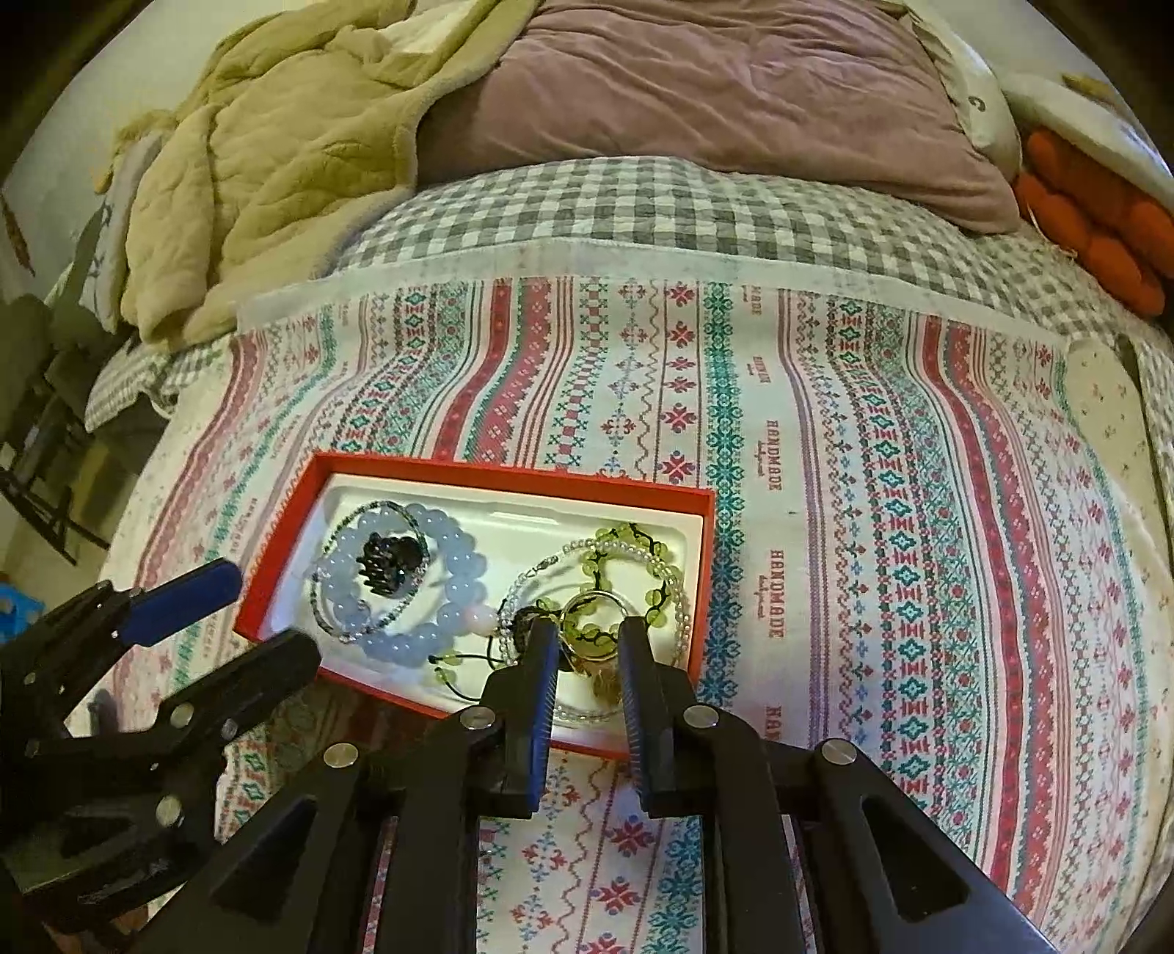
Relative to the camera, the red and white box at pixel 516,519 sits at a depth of 17.3 cm.
